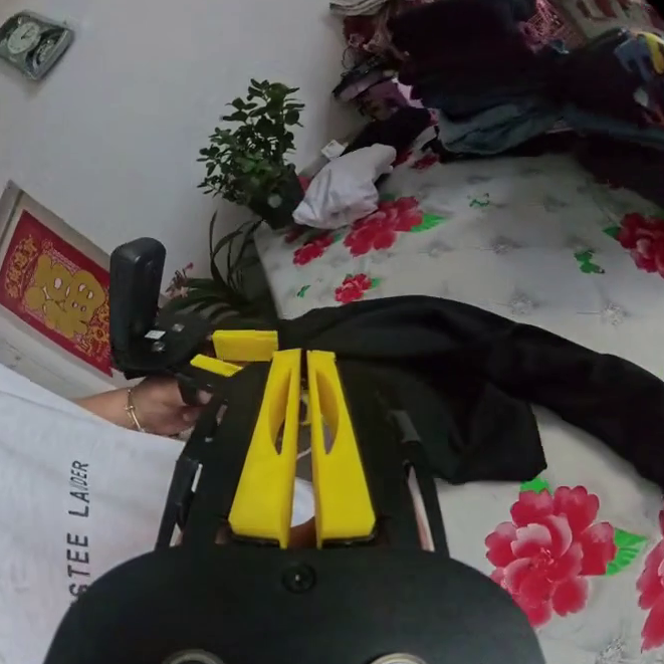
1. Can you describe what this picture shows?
A black gripper with yellow fingers is in front of a dark garment on a floral-patterned bed, with a pile of clothes, a leafy plant and a person's hand wearing a bracelet also in view.
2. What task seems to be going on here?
Someone seems to be handling or folding clothes on a bed with hand-held grippers.
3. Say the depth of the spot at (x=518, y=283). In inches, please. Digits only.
13.8
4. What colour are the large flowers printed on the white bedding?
The large printed flowers are red and pink.
